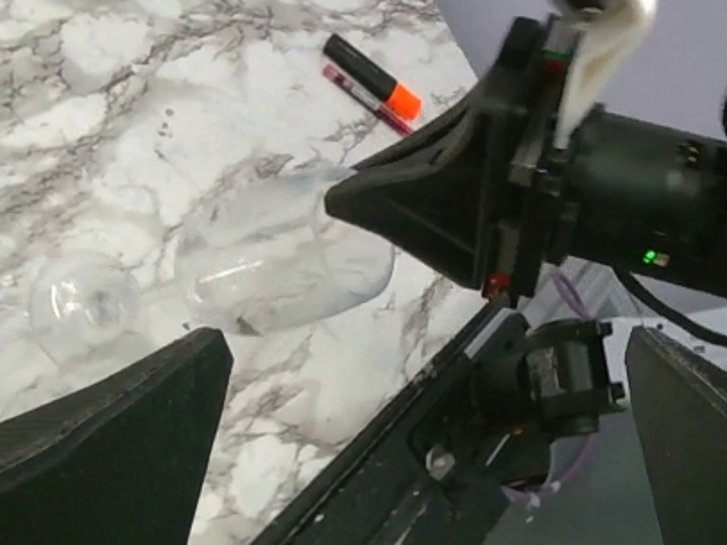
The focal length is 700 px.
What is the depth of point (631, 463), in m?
0.758
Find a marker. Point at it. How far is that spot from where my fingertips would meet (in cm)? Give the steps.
Where the fingertips would meet: at (427, 343), depth ≈ 14.9 cm
Marker: at (351, 61), depth ≈ 63.7 cm
Ahead = object depth − fingertip depth = 63.7 − 14.9 = 48.8 cm
Right of the fingertips ≈ -9.1 cm
Down from the fingertips ≈ -19.3 cm
Total distance = √(ahead² + right² + down²) = √(48.8² + (-9.1)² + (-19.3)²) = 53.3 cm
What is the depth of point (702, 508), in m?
0.104
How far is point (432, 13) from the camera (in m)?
0.769
